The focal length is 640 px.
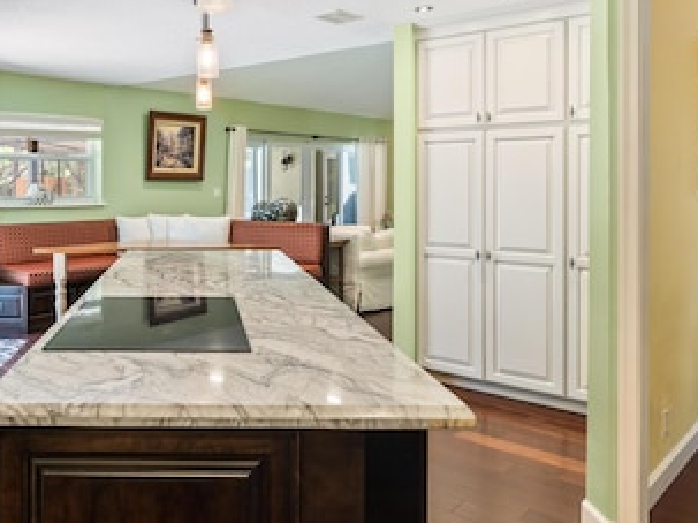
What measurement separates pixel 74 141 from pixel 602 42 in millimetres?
5121

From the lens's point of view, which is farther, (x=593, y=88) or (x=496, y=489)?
(x=496, y=489)

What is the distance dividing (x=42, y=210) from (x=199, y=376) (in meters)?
5.18

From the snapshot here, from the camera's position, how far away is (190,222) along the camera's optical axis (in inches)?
259

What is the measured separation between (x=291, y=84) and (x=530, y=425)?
446 centimetres

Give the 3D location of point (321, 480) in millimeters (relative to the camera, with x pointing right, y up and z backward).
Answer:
(-66, -396, -1246)

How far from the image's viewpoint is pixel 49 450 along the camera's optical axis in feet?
3.66

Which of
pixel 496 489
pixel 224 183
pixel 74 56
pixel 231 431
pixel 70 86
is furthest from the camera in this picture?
pixel 224 183

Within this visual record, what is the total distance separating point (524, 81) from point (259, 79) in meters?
3.31

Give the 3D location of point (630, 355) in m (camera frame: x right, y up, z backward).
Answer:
(0.90, -0.30, -2.51)

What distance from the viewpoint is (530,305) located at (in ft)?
13.2

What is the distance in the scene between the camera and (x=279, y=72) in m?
6.11

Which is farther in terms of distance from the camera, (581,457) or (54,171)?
(54,171)

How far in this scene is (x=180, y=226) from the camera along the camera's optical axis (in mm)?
6549

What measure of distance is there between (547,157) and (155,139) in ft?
14.3

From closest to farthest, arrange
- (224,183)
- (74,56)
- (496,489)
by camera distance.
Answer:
(496,489), (74,56), (224,183)

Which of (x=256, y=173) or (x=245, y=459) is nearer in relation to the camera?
(x=245, y=459)

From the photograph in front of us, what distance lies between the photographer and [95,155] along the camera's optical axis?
6.21 meters

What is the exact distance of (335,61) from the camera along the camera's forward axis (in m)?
5.56

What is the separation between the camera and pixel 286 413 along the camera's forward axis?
1162mm

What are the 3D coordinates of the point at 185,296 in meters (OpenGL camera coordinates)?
(-0.56, -0.12, -2.13)

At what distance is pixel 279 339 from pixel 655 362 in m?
1.79

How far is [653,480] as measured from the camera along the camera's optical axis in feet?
9.61
